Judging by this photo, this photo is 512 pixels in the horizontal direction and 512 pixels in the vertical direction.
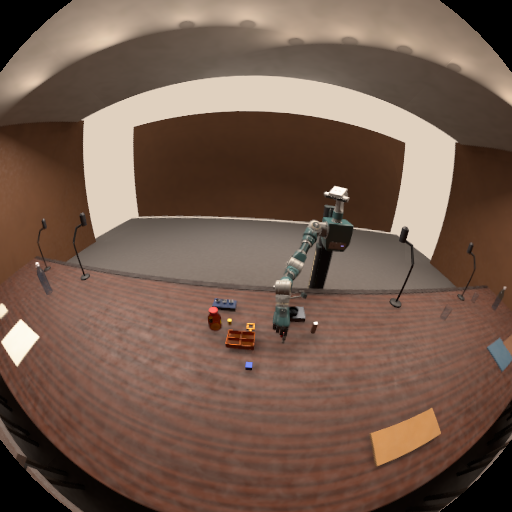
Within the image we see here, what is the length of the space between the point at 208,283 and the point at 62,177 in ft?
14.037

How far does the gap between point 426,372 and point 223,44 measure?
3.218 m

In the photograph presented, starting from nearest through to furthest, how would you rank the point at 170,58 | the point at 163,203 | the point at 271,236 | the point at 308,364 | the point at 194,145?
the point at 308,364
the point at 170,58
the point at 271,236
the point at 194,145
the point at 163,203

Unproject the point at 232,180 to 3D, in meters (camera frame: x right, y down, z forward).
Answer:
(-0.652, -2.096, 4.961)

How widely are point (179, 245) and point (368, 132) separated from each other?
5833mm

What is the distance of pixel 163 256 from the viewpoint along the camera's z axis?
3.138 meters

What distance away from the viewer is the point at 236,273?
9.120 ft

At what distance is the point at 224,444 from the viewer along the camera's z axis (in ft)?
1.319

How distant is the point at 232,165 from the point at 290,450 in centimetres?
543.4

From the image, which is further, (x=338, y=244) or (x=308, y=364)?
(x=338, y=244)

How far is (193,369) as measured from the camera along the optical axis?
674mm

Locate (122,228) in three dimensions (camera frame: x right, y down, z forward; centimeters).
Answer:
(-385.4, -79.4, 450.3)

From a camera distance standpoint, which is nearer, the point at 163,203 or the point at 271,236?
the point at 271,236

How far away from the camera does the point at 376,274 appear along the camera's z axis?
287.3cm

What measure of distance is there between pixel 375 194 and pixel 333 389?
19.300 feet

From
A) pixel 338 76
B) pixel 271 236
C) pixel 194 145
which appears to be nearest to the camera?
pixel 338 76

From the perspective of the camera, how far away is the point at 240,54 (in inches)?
53.32

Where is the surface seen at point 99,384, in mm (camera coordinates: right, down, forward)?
(-679, 557, 484)

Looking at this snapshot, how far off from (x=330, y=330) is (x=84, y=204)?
5.210 m

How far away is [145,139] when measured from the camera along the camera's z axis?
172.41 inches

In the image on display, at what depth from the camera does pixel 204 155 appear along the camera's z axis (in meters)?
4.652

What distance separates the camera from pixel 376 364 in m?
0.676

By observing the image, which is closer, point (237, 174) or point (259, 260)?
point (259, 260)
